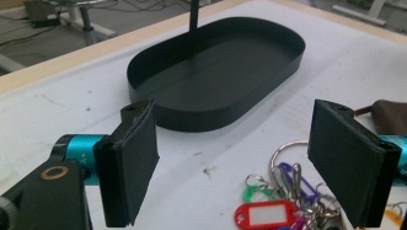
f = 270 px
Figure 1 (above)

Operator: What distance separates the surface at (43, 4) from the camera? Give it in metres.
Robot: 1.968
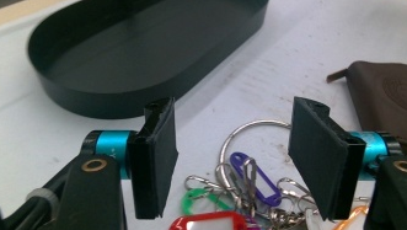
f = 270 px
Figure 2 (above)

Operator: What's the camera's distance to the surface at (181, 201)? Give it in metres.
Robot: 0.178
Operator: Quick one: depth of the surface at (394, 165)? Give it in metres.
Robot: 0.068
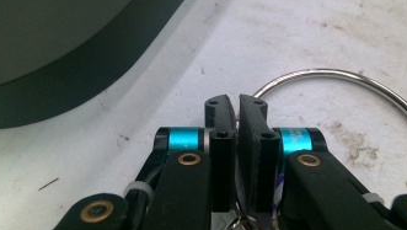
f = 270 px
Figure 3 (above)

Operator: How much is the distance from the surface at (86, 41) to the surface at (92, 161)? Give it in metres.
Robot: 0.048
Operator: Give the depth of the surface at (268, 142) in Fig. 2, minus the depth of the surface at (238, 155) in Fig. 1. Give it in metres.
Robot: -0.051
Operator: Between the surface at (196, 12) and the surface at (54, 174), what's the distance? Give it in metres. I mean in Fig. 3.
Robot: 0.102
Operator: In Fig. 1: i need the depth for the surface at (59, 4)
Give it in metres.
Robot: 0.966
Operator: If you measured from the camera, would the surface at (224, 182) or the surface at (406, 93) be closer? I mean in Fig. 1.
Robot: surface at (224, 182)
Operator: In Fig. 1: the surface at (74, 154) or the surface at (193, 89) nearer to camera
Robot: surface at (74, 154)
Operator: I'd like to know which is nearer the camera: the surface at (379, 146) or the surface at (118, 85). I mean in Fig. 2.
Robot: surface at (379, 146)
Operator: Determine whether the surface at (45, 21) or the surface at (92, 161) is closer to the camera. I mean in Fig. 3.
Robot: surface at (92, 161)
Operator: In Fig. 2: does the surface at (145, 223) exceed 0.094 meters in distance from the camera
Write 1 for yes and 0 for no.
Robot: 1
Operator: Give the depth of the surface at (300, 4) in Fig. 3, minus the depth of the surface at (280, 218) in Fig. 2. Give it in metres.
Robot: -0.027
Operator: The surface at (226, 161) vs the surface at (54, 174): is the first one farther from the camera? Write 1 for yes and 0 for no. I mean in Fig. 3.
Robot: 0
